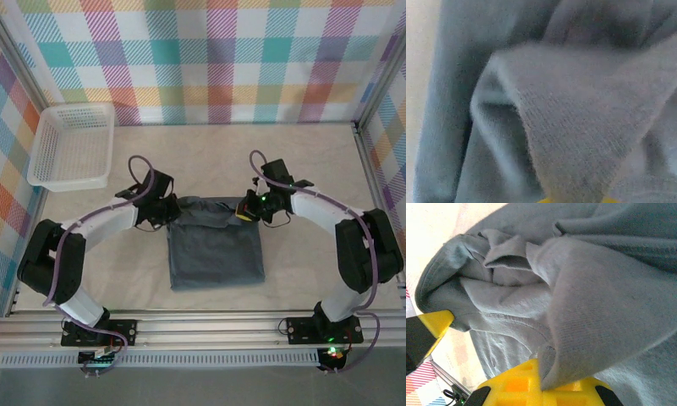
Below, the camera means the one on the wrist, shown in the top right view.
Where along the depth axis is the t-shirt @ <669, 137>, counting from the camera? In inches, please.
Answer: It's roughly 6.4 inches from the lens.
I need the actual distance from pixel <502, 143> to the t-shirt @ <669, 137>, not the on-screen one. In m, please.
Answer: Roughly 0.082 metres.
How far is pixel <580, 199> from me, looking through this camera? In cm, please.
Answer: I'd say 7.2 centimetres.
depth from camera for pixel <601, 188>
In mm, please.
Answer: I'd say 72 millimetres.
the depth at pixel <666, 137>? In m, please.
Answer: Estimated at 0.161 metres.
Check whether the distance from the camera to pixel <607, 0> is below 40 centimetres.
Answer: Yes
